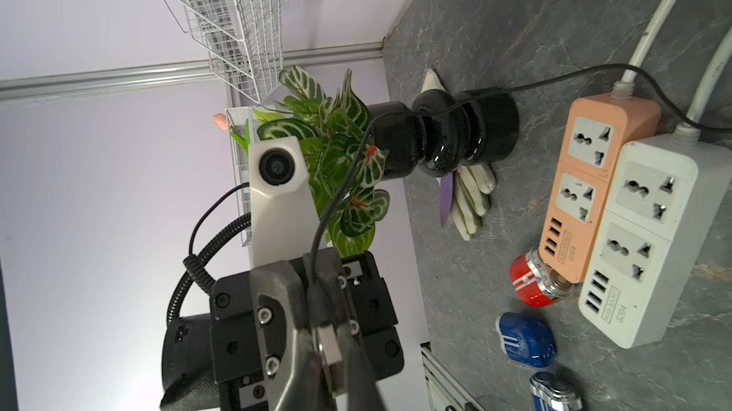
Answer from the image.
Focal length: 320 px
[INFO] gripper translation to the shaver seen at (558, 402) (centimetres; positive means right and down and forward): (24.3, 26.2, 15.5)
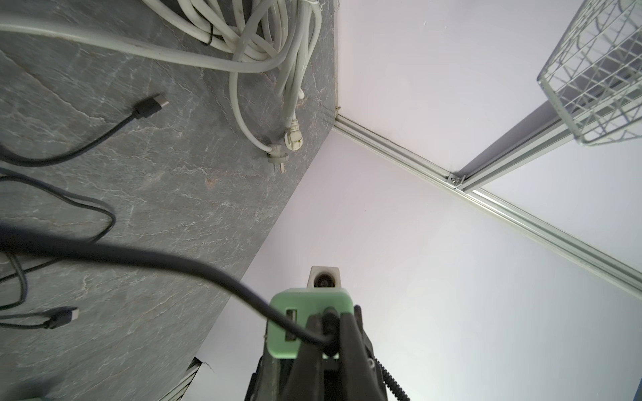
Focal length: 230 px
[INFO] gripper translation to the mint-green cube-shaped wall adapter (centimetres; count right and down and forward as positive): (-0.8, -0.5, 0.7)
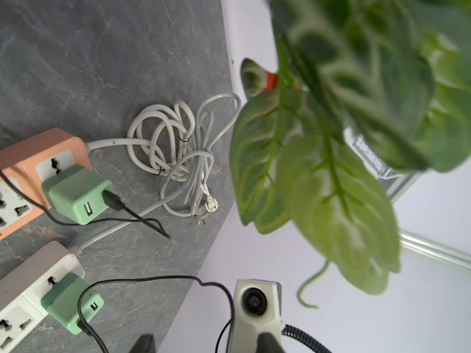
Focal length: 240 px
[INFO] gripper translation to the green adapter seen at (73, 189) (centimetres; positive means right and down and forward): (-10.6, -1.2, 12.4)
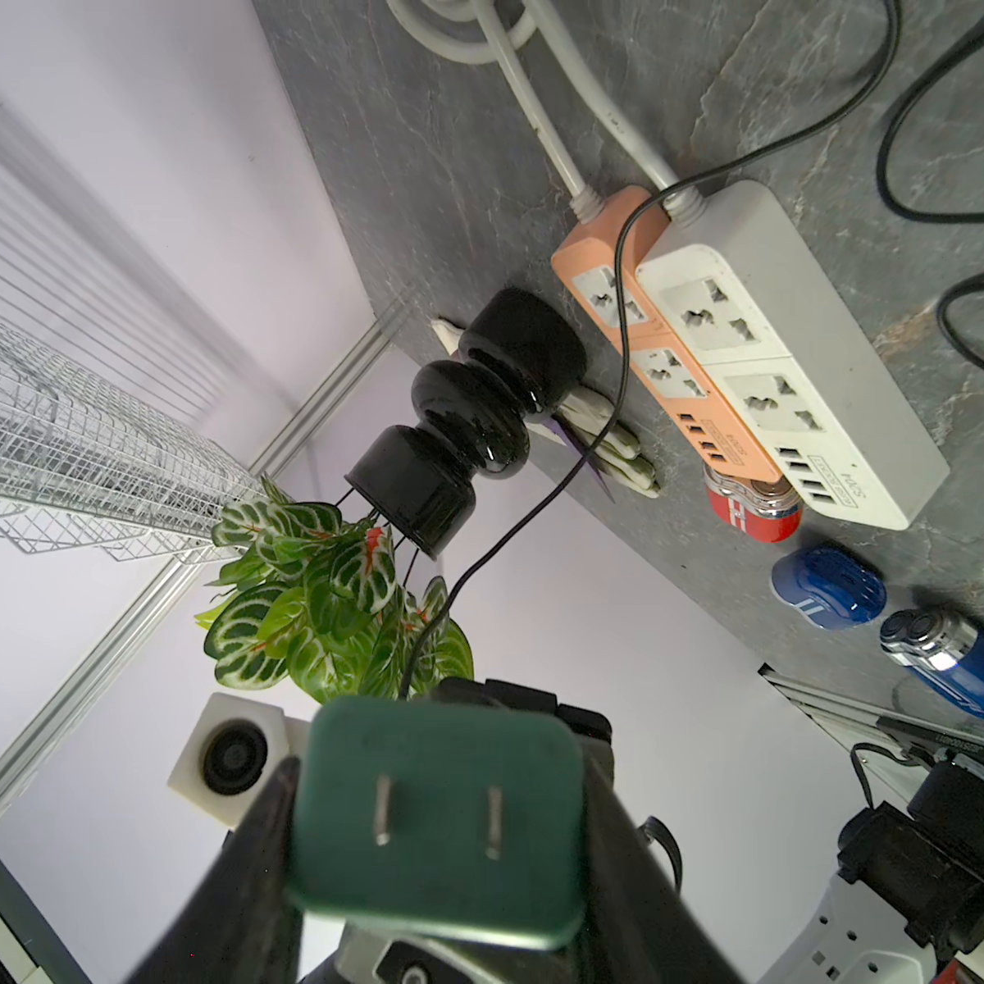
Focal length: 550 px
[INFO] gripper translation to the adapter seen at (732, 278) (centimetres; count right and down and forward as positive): (11.0, -5.9, 15.0)
